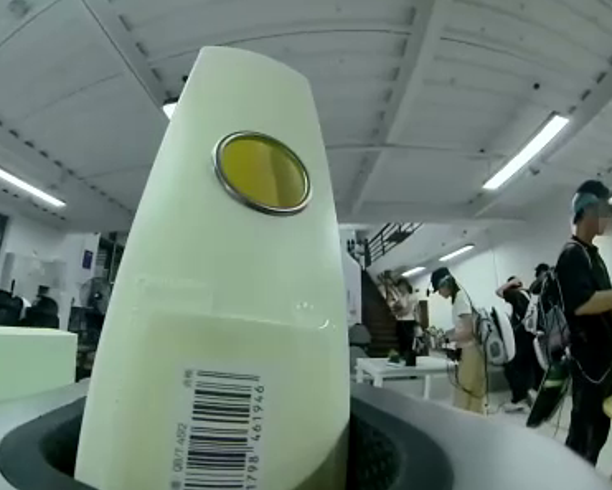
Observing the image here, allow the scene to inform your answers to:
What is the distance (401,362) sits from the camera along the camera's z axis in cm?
207.5

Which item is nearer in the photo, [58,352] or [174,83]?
[58,352]

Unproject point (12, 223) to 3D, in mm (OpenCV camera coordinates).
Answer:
(-4793, -451, 2319)

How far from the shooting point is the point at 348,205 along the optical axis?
3905 millimetres

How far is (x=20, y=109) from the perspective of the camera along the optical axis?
1.184 m

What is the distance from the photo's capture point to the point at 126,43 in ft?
3.480

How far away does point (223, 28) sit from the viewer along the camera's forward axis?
4.230ft

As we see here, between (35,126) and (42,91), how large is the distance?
58.0 cm

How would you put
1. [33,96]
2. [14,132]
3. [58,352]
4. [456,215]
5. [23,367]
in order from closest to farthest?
1. [23,367]
2. [58,352]
3. [33,96]
4. [14,132]
5. [456,215]

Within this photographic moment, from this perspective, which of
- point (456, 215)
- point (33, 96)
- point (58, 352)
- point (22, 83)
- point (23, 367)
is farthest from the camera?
point (456, 215)

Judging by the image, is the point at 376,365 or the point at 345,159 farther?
the point at 345,159

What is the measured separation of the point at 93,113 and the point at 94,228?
2.788 metres

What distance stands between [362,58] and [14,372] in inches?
90.40

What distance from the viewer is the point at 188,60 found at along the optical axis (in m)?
1.441

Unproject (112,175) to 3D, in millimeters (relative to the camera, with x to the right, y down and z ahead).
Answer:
(-2457, -973, 2571)

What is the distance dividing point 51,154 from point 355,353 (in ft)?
15.399

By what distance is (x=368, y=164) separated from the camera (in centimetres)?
288.7

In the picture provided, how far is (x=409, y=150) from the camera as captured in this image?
270.1cm

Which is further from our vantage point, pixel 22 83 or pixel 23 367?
pixel 22 83

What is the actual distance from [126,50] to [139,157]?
5.060ft

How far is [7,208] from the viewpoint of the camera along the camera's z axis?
221.9 cm

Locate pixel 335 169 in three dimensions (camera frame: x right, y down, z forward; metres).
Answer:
(0.382, -0.917, 3.102)

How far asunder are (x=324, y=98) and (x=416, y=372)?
2.336 m
